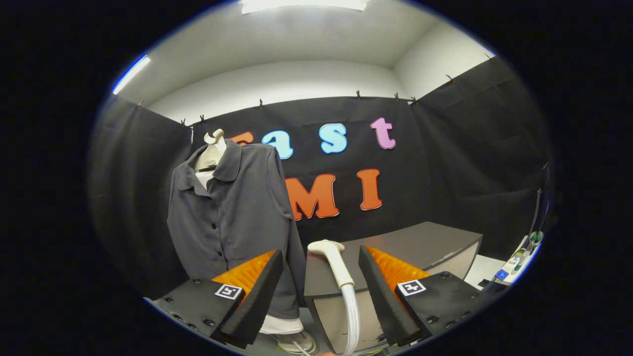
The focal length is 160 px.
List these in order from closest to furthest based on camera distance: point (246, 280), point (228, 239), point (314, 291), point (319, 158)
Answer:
1. point (246, 280)
2. point (314, 291)
3. point (228, 239)
4. point (319, 158)

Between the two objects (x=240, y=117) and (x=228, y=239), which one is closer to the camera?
(x=228, y=239)

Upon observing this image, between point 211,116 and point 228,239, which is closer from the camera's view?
point 228,239

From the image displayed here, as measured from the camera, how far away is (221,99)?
1.45 meters

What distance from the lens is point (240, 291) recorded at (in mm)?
63

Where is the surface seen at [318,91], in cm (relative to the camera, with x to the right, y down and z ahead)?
(-3.4, -122.9, 157.5)

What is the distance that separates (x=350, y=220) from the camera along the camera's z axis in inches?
44.42

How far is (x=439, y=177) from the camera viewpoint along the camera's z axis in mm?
1091

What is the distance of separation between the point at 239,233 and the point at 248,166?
211 mm

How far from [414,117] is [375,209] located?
104.6 centimetres

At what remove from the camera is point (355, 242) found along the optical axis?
0.59 meters

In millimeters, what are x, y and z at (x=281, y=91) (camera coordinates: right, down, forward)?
(-465, -1219, 1529)

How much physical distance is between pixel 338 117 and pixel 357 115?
0.17 meters

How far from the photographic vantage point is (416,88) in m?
1.50

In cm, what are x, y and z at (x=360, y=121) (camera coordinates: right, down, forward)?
(31.1, -57.6, 117.5)

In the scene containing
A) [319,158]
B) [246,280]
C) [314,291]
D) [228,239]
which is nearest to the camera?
[246,280]

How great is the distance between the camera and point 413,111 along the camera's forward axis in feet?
4.03

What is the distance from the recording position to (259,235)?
0.38 m

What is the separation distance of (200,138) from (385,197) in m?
1.69

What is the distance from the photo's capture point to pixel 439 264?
0.30 meters

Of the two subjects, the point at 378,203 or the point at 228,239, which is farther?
the point at 378,203

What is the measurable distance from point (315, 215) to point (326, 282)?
31.37 inches
